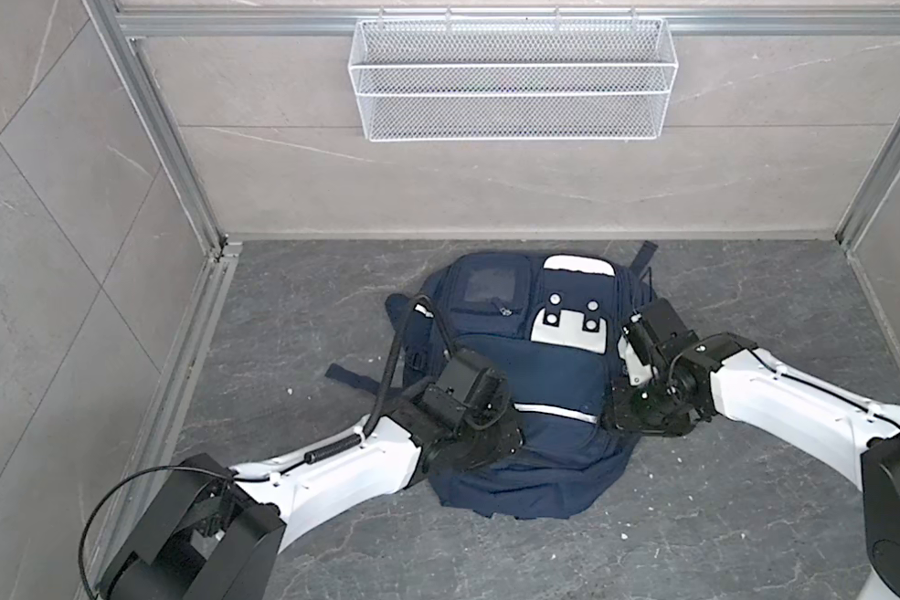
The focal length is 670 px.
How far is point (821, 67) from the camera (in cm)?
101.1
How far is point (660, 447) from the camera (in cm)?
96.9
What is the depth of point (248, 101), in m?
1.056
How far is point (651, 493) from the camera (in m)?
0.921
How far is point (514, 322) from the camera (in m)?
1.006
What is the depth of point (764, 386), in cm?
60.6
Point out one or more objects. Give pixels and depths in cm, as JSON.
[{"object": "white wire mesh basket", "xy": [585, 87], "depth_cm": 89.7}]
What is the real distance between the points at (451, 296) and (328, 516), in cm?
53.7
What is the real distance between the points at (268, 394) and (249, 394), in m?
0.031
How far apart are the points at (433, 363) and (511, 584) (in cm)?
32.0
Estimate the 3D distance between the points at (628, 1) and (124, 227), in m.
0.812
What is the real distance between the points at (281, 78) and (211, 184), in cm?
27.1
